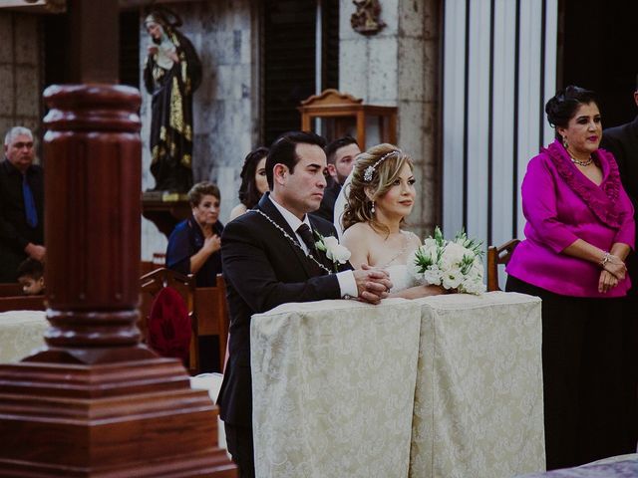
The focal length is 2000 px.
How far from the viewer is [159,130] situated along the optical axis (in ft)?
60.0

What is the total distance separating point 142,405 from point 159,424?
48 millimetres

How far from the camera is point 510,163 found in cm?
1541

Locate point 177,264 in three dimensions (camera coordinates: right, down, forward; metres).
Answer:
(-0.91, 0.16, 12.88)

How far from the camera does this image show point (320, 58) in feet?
59.2

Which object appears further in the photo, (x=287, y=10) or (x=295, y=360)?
(x=287, y=10)

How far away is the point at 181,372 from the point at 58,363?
0.87 feet

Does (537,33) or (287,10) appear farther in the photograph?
(287,10)

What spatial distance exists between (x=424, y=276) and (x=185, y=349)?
1661 millimetres

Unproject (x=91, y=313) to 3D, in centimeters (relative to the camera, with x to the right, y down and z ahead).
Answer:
(-43, 14, 381)

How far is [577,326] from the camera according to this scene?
29.0 feet

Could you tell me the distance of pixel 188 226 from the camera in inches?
518

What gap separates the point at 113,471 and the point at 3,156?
663 inches

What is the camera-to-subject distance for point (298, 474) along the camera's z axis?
5.87 metres

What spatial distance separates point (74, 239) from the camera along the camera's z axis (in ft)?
12.3

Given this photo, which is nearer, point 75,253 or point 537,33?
point 75,253

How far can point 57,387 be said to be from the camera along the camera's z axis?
12.3ft

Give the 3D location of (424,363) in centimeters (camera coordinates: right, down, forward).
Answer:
(34, 41, 655)

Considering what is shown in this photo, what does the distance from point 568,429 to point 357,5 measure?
7.39m

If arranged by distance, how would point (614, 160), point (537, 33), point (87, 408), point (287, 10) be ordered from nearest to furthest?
point (87, 408), point (614, 160), point (537, 33), point (287, 10)

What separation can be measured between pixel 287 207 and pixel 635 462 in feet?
6.47

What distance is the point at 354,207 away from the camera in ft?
27.2

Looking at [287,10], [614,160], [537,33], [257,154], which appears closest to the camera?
[614,160]
